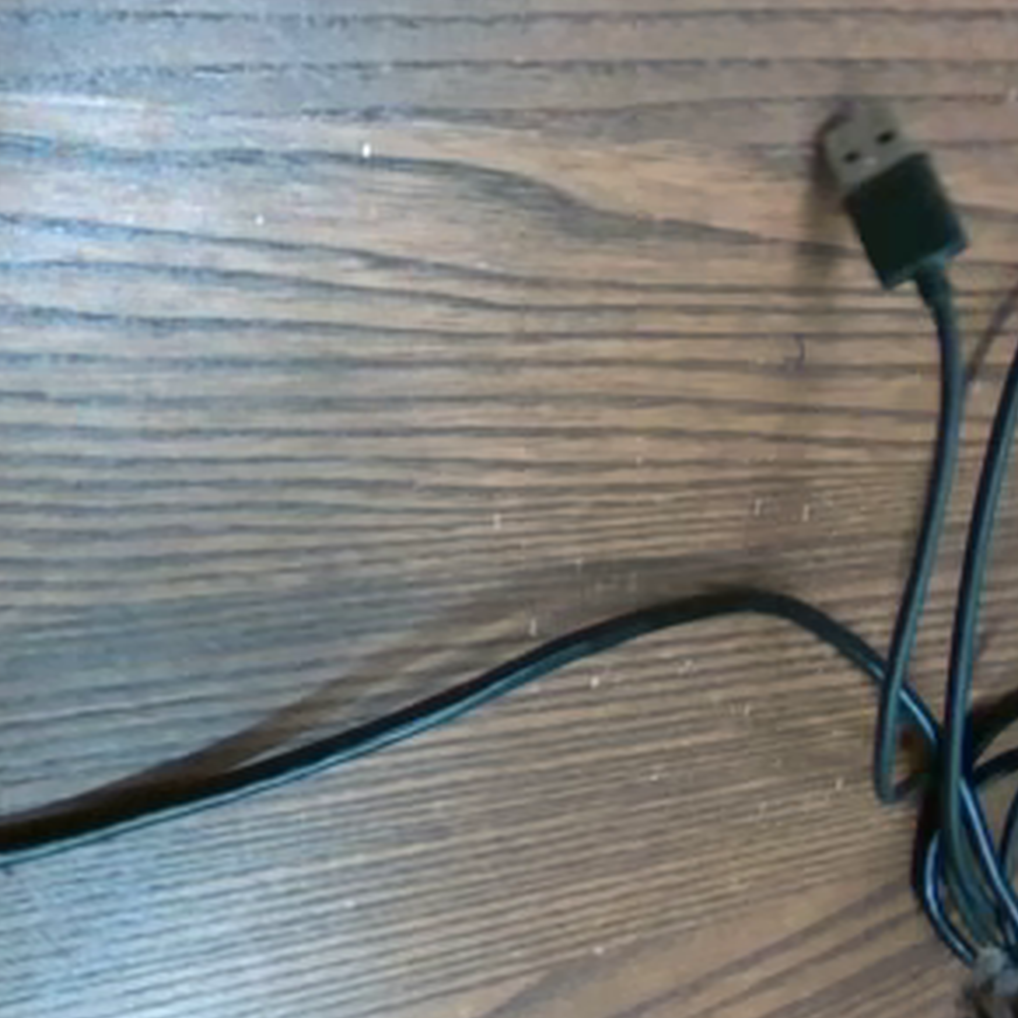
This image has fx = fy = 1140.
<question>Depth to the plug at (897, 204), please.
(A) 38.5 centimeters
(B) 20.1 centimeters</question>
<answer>B</answer>
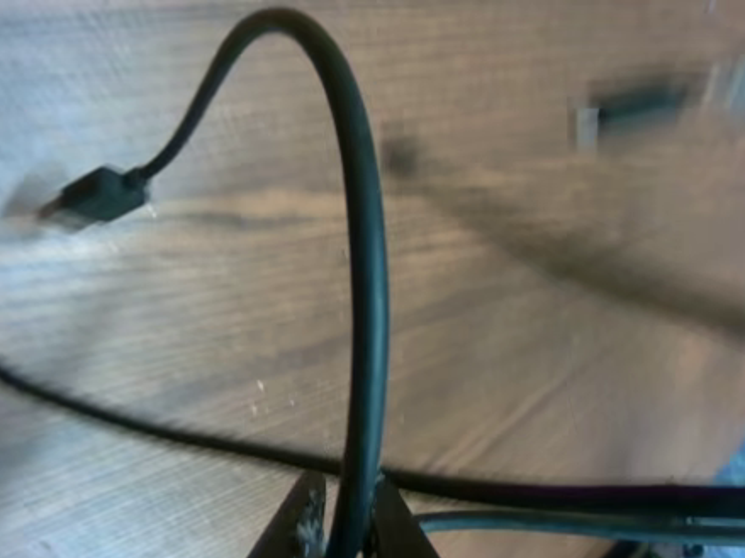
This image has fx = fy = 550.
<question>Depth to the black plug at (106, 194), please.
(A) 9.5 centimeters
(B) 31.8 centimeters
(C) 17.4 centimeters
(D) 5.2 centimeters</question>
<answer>C</answer>
